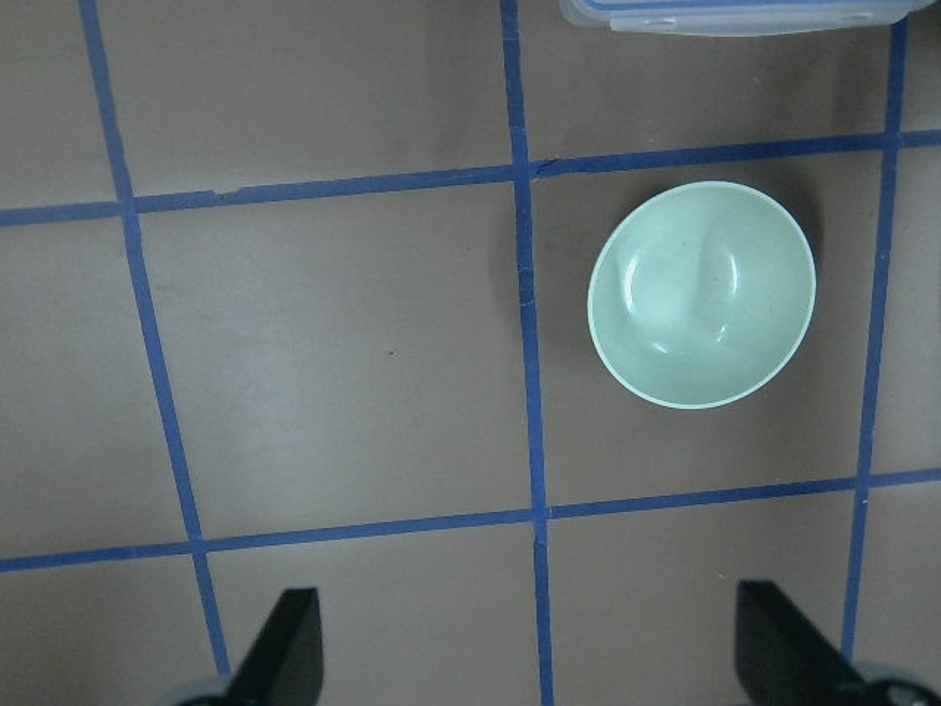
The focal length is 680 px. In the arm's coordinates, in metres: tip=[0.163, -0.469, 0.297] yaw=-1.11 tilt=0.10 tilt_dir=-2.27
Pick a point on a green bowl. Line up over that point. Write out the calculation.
Green bowl: at (702, 294)
Where the gripper would land: (473, 346)
Gap right in the picture ~ 0.151 m
Gap up in the picture ~ 0.032 m
Picture right, in the arm's axes = (cos(yaw), sin(yaw)) = (cos(-1.11), sin(-1.11)) = (0.445, -0.896)
Picture up, in the arm's axes = (-sin(yaw), cos(yaw)) = (0.896, 0.445)
Move = gap right * picture right + gap up * picture up = 0.151 * (0.445, -0.896) + 0.032 * (0.896, 0.445) = (0.096, -0.121) m
Goal = tip + move = (0.163, -0.469) + (0.096, -0.121) = (0.259, -0.590) m
Distance to move = sqrt(0.096**2 + (-0.121)**2) = 0.154 m
Lined up before moving (within 0.02 m)? 0.154 >= 0.02, so no
